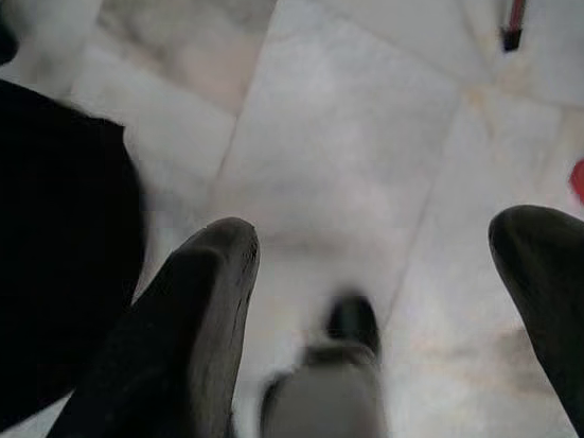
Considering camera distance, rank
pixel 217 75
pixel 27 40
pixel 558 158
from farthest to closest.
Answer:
1. pixel 27 40
2. pixel 217 75
3. pixel 558 158

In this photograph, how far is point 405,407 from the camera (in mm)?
614

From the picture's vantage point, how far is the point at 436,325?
607mm

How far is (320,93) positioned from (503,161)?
286 mm

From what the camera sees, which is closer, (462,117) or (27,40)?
(462,117)

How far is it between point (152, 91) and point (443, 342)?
0.597m

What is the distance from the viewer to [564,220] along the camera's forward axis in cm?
8.1

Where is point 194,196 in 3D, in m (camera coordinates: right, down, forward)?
(-0.152, -0.035, 0.675)

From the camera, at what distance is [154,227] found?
68.6cm

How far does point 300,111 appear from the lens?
0.649 meters

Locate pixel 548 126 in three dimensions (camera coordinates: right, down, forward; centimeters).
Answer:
(36.5, -13.1, 58.4)

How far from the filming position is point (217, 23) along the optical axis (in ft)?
2.244

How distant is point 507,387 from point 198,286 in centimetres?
65.6

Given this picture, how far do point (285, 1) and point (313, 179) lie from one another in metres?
0.290

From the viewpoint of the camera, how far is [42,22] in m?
0.805

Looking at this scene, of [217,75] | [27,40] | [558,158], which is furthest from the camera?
[27,40]

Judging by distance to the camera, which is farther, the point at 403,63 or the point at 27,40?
the point at 27,40

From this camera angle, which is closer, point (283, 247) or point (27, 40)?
point (283, 247)

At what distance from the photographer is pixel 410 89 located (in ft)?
2.032

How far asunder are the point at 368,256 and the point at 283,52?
340 millimetres

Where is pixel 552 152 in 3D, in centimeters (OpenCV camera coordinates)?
(37.0, -9.5, 58.3)

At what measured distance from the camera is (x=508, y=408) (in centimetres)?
59.2

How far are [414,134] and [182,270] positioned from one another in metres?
0.595
